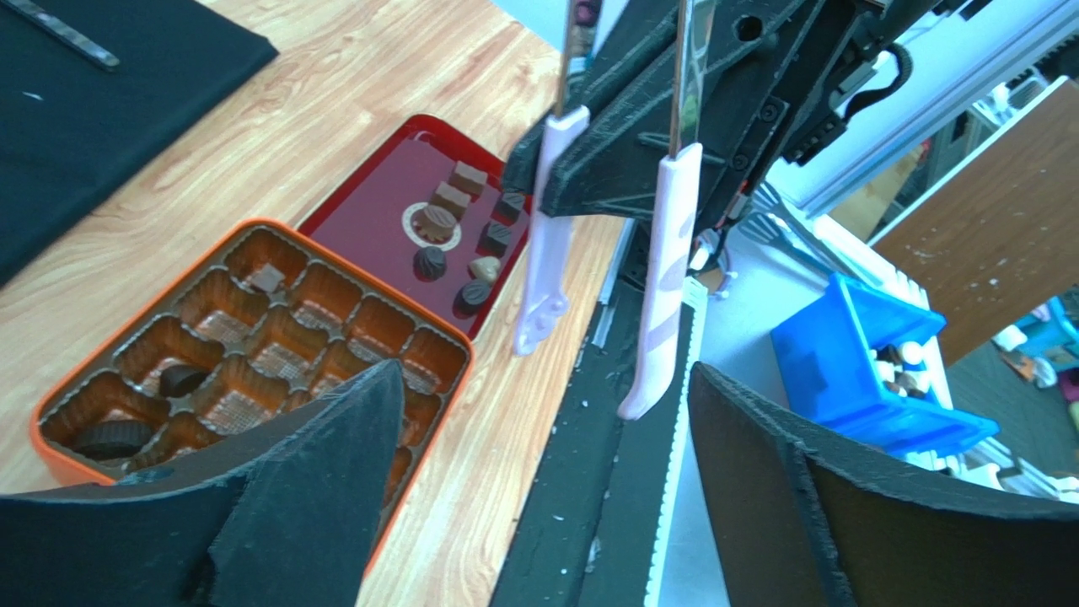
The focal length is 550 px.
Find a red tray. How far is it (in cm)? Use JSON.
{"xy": [380, 190], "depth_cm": 50.1}
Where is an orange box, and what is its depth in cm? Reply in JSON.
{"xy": [417, 418], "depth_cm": 37.6}
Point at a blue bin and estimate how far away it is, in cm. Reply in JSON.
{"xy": [861, 367], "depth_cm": 55.2}
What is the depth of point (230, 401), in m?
0.338
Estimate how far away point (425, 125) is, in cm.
56.2
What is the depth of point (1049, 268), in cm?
212.4
